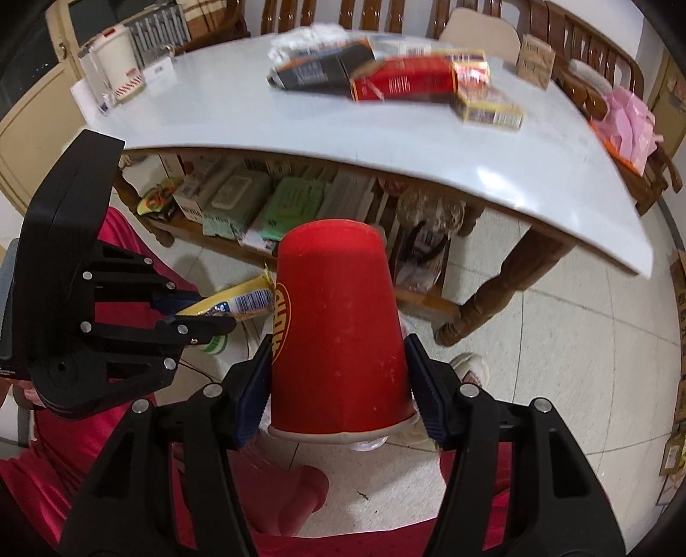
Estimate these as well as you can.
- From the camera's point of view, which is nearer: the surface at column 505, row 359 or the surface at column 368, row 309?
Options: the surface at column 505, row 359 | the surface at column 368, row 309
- the surface at column 368, row 309
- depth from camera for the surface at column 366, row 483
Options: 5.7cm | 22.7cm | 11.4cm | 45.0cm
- 45.0cm
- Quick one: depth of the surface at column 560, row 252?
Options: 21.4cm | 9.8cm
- 21.4cm
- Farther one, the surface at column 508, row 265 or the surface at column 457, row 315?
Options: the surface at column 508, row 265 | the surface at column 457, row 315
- the surface at column 457, row 315
